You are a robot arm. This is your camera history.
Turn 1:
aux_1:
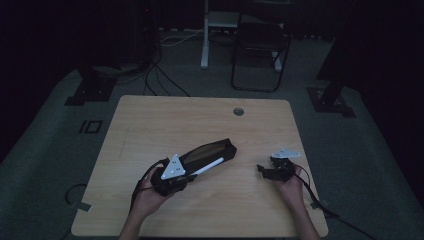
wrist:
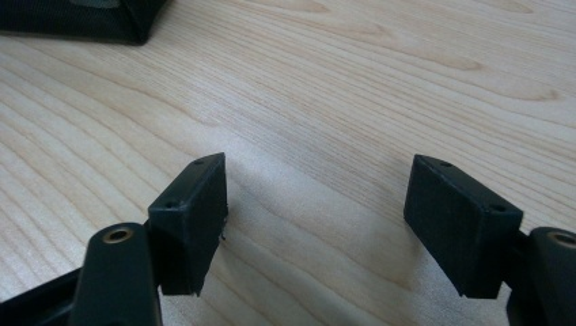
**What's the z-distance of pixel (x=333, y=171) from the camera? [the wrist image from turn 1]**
Its depth is about 11.4 centimetres.

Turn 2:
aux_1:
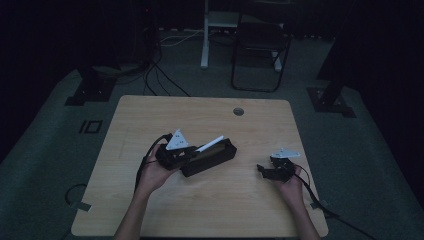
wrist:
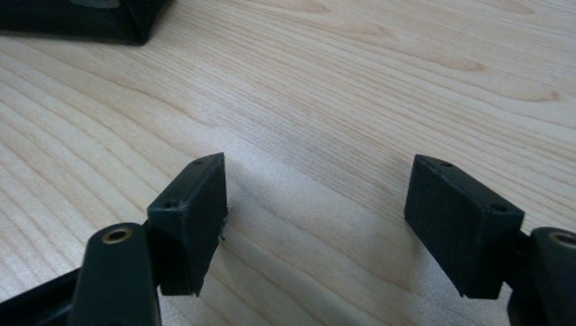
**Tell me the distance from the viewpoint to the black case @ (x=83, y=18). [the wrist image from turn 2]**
That's 13.8 centimetres.

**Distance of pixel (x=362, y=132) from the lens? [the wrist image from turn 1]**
It's 12.3 centimetres away.

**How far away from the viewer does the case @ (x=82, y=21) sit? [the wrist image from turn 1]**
The depth is 13.9 centimetres.

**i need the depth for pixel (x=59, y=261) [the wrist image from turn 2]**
Somewhere near 9.8 centimetres.

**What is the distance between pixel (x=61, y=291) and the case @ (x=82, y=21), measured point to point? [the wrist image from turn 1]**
It comes to 13.7 centimetres.

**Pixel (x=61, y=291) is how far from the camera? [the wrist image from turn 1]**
It's 5.3 centimetres away.

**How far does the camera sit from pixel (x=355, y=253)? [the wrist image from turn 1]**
Approximately 9.9 centimetres.

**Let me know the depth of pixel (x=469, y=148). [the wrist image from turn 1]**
Pixel (x=469, y=148) sits about 11.8 centimetres away.

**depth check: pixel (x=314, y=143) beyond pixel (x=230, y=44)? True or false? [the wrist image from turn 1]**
False

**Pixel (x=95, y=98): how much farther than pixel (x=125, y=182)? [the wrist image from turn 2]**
My estimate is 2.1 centimetres.

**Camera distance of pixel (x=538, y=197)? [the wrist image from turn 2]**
Roughly 10.8 centimetres.

